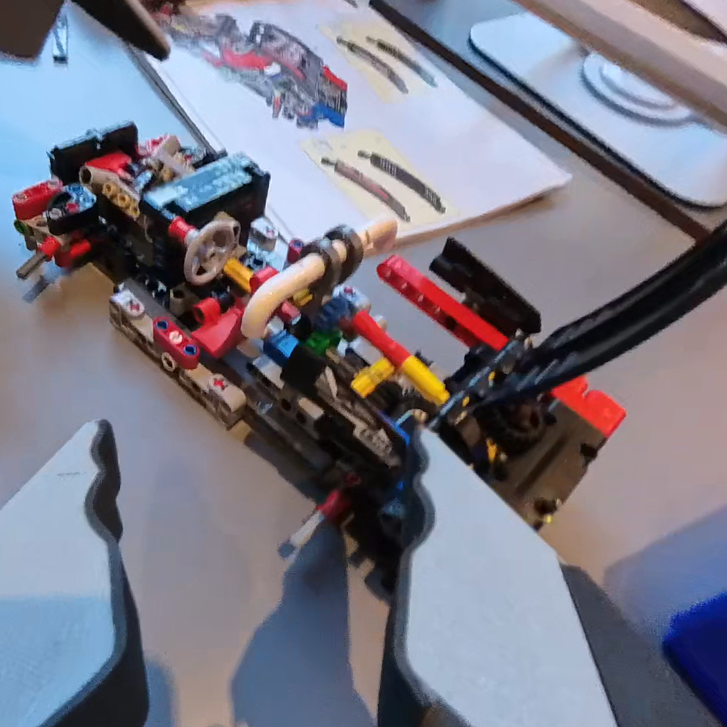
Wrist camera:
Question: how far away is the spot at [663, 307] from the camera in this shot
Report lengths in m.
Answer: 0.148 m

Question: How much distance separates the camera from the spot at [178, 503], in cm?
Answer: 18.8 cm

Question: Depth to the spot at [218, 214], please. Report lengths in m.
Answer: 0.227 m

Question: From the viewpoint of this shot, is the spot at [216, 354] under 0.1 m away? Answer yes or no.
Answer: no

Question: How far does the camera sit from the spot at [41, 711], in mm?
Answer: 53 mm

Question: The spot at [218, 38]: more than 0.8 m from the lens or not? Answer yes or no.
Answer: no

